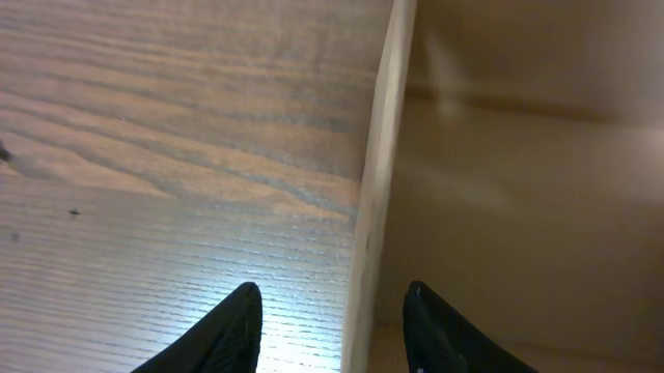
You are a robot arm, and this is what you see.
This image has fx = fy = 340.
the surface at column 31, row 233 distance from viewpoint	7.8 inches.
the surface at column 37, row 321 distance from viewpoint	7.7 inches.
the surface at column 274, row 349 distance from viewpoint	7.4 inches.
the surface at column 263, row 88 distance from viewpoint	7.9 inches.
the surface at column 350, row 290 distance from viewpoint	7.4 inches.
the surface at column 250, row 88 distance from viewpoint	7.9 inches.
